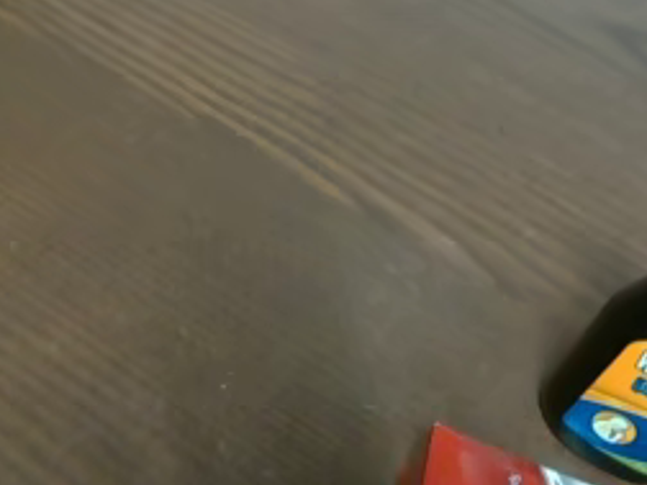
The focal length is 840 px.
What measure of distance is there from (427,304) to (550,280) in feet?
0.197

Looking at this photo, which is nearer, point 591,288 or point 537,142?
point 591,288

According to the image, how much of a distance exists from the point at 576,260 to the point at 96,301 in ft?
0.646

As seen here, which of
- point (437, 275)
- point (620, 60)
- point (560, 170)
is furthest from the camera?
point (620, 60)

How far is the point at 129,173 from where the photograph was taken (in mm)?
322

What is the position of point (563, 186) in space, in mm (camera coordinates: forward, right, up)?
(384, 112, 27)

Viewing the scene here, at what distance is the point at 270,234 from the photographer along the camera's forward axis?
12.54 inches

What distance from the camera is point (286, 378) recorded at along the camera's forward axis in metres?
0.278

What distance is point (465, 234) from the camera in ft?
1.134

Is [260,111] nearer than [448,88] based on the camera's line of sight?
Yes

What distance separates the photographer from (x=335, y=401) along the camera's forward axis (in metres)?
0.276

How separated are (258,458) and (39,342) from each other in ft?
0.253

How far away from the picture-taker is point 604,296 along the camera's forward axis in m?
0.341

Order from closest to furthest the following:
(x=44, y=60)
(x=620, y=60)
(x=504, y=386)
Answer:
(x=504, y=386) < (x=44, y=60) < (x=620, y=60)

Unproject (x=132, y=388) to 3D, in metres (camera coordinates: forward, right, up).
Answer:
(0.261, -0.059, -0.045)

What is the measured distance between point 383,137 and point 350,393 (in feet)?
0.454

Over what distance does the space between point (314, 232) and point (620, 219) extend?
0.149 metres

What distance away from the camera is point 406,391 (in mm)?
286

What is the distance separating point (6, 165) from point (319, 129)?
0.131 m

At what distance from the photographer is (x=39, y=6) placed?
37.7 centimetres

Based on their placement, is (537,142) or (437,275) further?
(537,142)

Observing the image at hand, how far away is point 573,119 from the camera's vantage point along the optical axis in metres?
0.426

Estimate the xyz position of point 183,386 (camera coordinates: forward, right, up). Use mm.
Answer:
(266, -44, -45)
